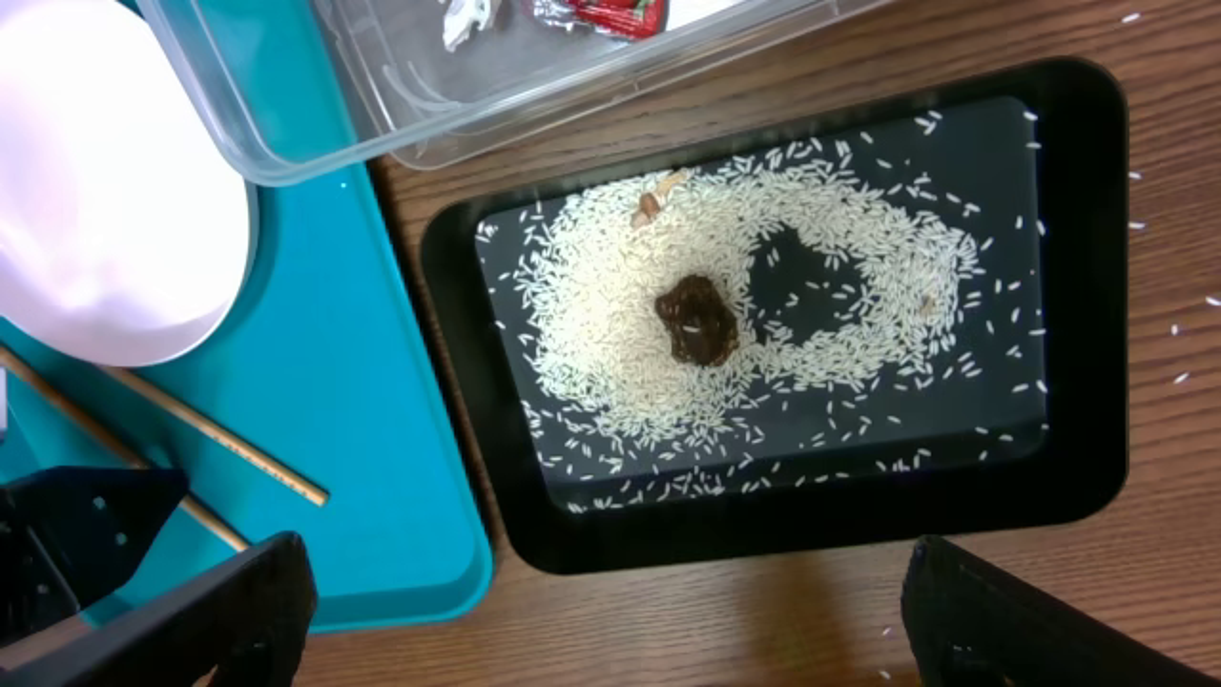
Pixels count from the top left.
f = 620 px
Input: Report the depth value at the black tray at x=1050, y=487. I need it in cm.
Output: 28.4 cm
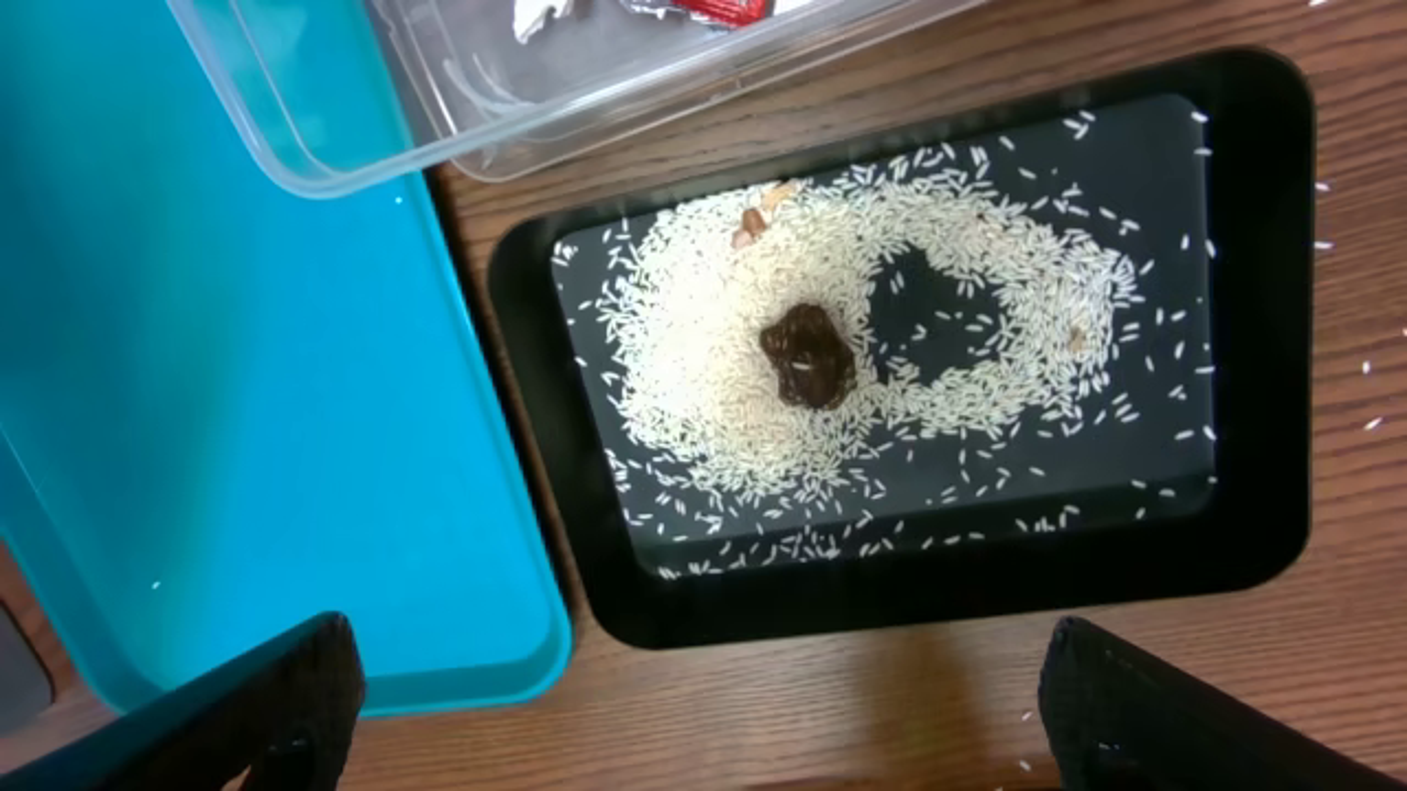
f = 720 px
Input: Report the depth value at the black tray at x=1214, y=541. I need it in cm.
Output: 28.3 cm
